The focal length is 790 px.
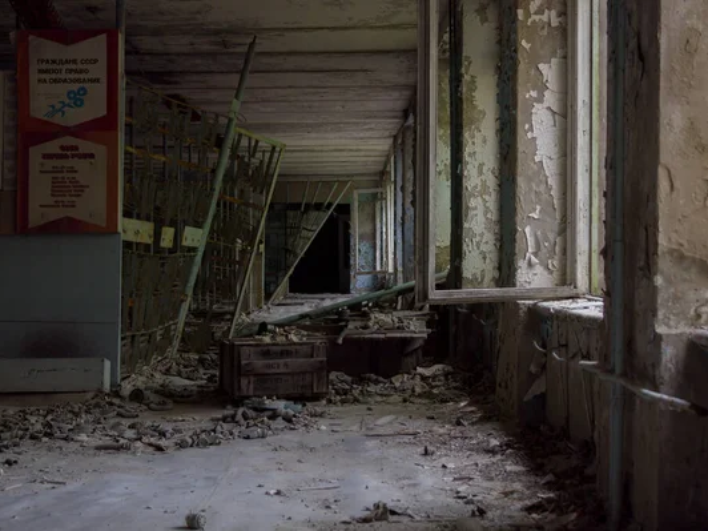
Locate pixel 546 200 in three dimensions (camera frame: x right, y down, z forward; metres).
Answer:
(1.10, -0.37, 4.49)

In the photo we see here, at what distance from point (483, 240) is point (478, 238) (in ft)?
0.12

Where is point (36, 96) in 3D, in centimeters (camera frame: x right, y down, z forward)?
(-233, -124, 573)

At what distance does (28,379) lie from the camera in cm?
552

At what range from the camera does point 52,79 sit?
5.75m

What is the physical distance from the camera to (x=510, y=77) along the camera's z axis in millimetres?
4816

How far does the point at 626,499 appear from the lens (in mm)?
2546

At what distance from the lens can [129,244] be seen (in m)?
6.36

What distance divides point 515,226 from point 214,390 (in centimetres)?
264

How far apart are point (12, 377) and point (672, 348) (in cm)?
465

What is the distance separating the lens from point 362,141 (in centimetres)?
1418

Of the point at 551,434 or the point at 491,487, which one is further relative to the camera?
the point at 551,434

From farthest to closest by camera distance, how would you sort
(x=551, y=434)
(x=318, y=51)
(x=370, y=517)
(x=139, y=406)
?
(x=318, y=51) > (x=139, y=406) > (x=551, y=434) > (x=370, y=517)

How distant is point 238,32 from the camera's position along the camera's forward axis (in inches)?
294

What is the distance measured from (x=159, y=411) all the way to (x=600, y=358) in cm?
329

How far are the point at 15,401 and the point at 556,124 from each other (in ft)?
13.3

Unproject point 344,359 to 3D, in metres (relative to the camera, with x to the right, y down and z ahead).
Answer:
(-0.08, 0.78, 6.52)

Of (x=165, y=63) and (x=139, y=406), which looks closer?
(x=139, y=406)

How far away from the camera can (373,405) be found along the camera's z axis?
5.42 metres

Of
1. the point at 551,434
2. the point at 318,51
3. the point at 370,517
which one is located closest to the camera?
the point at 370,517

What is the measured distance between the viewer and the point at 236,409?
514 centimetres

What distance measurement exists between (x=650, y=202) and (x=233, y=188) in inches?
247

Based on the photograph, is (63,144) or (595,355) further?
(63,144)
